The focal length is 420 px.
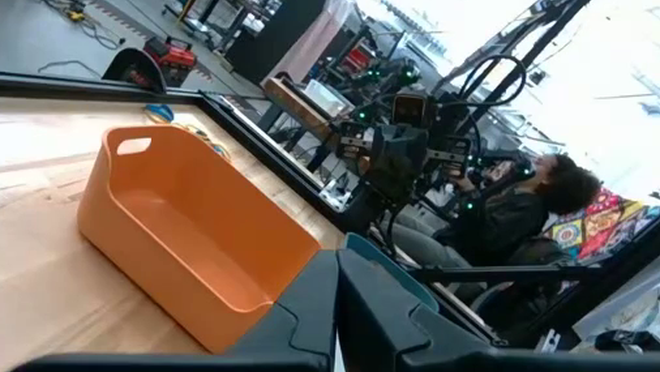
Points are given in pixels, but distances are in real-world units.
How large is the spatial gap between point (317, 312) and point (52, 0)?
181.15 inches

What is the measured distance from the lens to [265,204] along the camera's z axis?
0.421m

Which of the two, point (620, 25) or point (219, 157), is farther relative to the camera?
point (620, 25)

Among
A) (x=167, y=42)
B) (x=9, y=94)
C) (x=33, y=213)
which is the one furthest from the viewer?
(x=167, y=42)

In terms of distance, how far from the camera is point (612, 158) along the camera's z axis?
4191 millimetres

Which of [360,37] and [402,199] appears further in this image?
[360,37]

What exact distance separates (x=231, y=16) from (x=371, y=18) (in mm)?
1488

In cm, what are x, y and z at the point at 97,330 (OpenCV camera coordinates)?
(-15.2, 9.4, 26.1)

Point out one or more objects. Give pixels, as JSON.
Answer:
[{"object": "person", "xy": [528, 200]}]

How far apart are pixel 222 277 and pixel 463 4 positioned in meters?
4.390

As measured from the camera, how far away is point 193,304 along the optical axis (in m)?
0.300

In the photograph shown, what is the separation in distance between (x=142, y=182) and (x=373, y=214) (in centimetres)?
45.6

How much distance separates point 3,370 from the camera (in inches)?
8.03

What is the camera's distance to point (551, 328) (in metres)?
0.756

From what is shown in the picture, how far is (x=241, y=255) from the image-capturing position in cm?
42.9

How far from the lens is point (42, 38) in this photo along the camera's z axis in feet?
9.403

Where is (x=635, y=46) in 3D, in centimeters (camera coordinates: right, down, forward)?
(271.9, -124.2, 396.9)

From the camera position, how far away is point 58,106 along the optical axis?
17.40 inches
